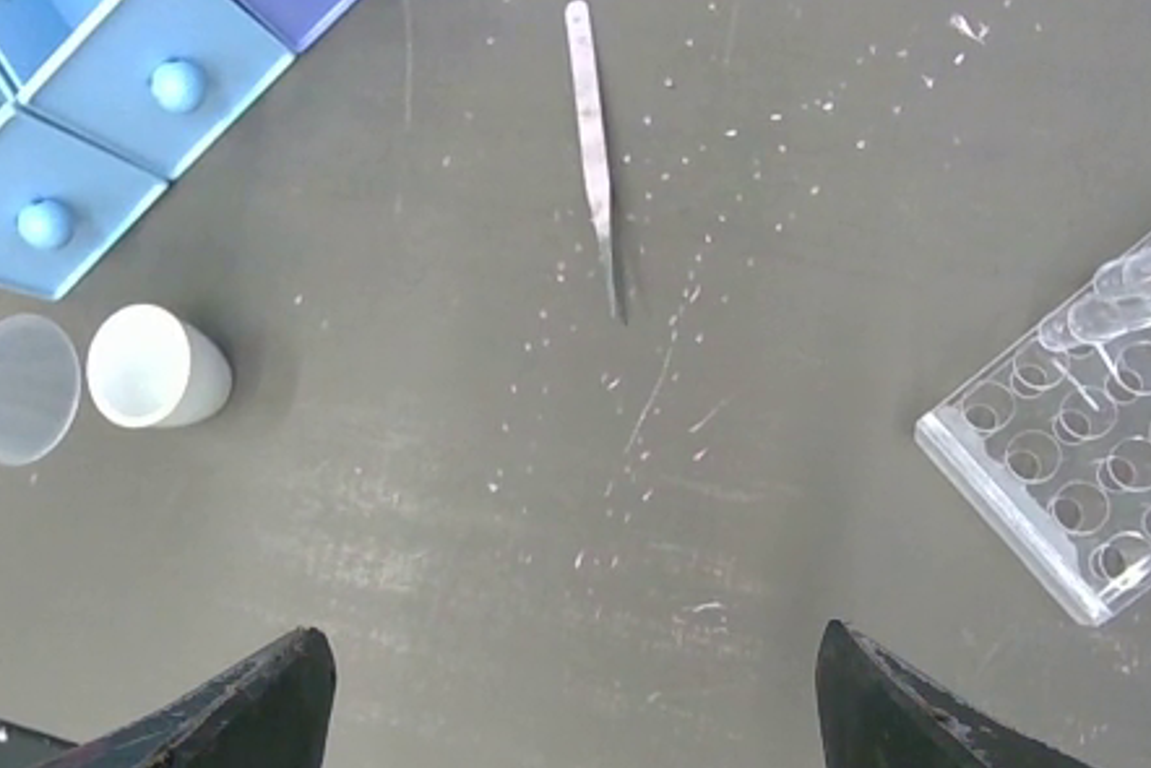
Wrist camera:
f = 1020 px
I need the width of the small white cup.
50 millimetres
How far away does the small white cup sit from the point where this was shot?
373 millimetres
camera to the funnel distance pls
435 millimetres
